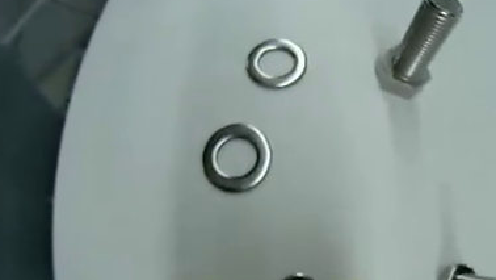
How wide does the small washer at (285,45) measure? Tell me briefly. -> 3.3 cm wide.
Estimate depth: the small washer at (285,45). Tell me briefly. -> Maybe 15.4 cm.
